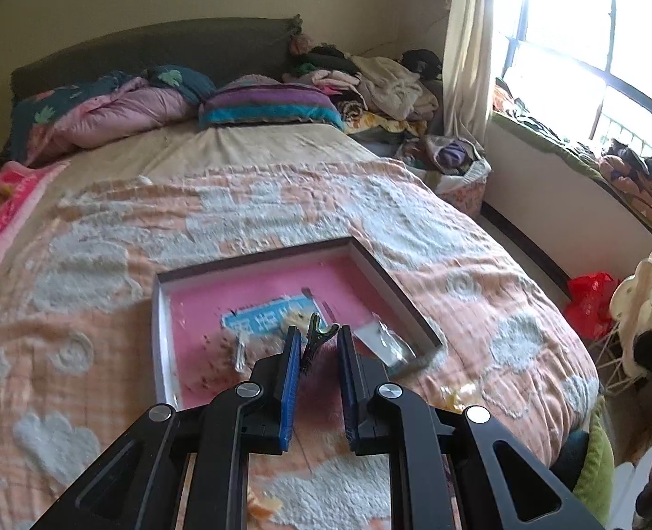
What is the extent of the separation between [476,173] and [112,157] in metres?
1.70

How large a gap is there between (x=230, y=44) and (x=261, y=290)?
6.134 ft

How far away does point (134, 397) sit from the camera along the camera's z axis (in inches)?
9.20

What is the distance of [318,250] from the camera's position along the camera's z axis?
43.2 cm

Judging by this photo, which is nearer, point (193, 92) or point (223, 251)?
point (223, 251)

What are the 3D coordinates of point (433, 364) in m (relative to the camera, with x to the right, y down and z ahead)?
(0.133, 0.122, 0.322)

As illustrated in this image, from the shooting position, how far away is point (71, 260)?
357 millimetres

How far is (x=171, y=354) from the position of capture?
0.940 ft

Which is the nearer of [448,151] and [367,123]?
[448,151]

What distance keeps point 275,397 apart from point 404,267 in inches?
16.05

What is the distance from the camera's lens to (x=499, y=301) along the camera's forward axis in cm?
42.9

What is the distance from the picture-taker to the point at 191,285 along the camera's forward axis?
14.25 inches

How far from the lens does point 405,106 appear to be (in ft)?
4.91

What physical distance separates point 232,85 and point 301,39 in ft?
2.84

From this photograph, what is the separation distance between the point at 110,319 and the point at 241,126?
0.97 meters

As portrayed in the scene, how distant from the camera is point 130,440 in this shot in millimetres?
50

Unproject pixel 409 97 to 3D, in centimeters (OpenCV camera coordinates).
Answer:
(51.8, -102.3, 149.3)

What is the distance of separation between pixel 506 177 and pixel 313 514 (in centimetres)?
190.1

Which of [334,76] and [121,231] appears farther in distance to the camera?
[334,76]

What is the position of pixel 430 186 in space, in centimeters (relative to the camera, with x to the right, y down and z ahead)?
(56.6, -42.5, 144.2)

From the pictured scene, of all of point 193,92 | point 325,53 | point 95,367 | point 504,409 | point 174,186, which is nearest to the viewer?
point 95,367

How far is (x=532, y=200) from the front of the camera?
1.37 meters

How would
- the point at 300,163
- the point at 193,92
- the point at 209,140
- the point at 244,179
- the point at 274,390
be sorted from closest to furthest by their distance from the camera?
the point at 274,390 < the point at 244,179 < the point at 300,163 < the point at 209,140 < the point at 193,92
